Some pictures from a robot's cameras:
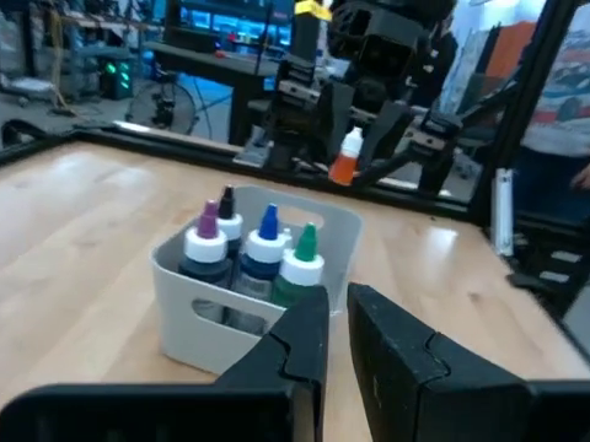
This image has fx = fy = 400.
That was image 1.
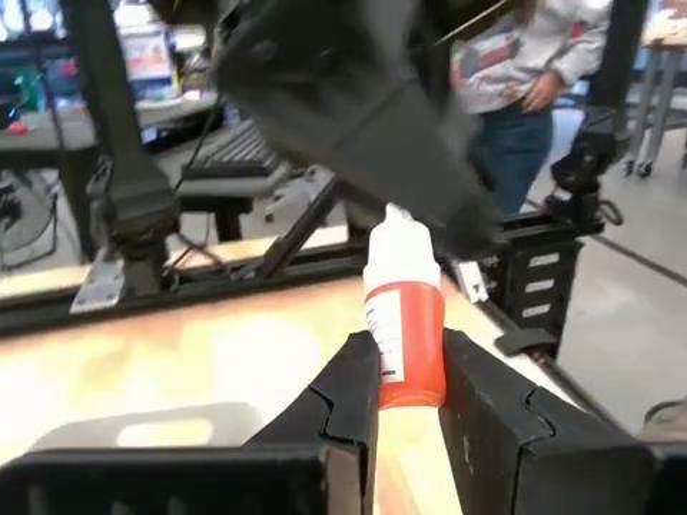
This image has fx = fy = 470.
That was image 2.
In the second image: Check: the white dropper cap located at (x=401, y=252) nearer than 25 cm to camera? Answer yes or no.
Yes.

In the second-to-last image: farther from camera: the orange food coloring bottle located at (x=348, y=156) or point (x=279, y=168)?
Point (x=279, y=168).

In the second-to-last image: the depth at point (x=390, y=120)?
35.7 cm.

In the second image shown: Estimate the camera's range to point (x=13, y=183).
276.4 cm.

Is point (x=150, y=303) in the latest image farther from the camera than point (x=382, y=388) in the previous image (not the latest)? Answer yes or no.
Yes.

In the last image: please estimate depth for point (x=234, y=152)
85.9 cm.

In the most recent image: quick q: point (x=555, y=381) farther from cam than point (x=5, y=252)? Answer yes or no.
No.

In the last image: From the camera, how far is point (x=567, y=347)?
170.5 cm.

